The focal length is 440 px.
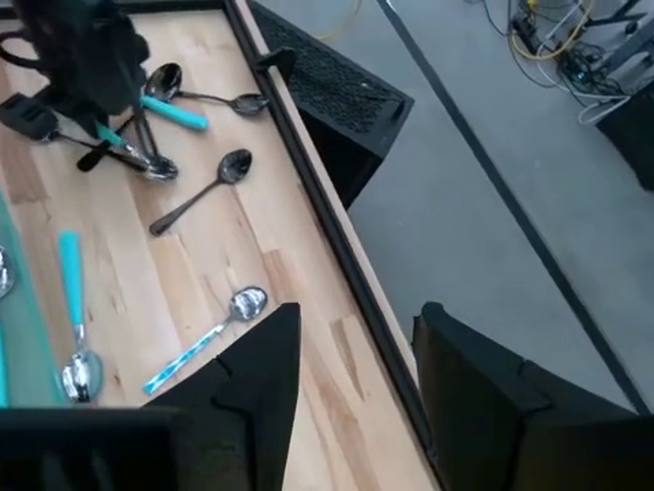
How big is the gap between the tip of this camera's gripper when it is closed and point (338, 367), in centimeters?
45.3

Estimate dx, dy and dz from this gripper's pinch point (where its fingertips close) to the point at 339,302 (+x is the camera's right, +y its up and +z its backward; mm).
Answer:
(9, -55, -471)

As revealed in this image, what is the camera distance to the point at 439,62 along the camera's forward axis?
219.1 centimetres

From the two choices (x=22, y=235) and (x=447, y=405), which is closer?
(x=447, y=405)

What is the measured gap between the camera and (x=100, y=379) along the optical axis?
0.447 meters

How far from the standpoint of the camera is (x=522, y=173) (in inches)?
80.30

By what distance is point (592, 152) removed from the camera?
2.274 m

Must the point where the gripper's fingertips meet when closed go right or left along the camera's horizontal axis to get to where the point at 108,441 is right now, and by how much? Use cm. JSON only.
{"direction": "left", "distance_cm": 2.5}

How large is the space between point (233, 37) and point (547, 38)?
2353 millimetres

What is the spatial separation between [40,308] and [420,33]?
225.0 centimetres

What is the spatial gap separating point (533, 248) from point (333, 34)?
1.303 m

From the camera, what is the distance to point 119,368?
1.531 ft

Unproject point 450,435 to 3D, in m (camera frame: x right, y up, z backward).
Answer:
(0.023, -0.035, -0.082)

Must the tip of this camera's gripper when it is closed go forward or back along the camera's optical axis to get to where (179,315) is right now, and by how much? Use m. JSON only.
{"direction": "forward", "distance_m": 0.399}

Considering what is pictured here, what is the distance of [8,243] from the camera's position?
47.8 cm

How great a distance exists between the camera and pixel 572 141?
2259 mm

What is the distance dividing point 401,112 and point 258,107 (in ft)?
1.940

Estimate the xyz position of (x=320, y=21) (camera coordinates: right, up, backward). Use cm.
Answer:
(-2.9, 104.1, -204.8)

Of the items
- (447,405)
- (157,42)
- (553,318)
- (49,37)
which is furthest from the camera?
(553,318)

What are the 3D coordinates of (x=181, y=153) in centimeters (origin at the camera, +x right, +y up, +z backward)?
(-19.8, 12.5, -59.6)

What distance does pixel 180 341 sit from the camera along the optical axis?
0.498m

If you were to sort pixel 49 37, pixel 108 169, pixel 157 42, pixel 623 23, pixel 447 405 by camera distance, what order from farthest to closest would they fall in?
pixel 623 23 > pixel 157 42 > pixel 108 169 > pixel 49 37 > pixel 447 405

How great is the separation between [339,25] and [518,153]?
103.2 centimetres

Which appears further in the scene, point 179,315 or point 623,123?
point 623,123

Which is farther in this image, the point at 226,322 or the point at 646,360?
the point at 646,360

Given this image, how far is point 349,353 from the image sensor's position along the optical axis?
1.820 feet

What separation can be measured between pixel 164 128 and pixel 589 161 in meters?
2.257
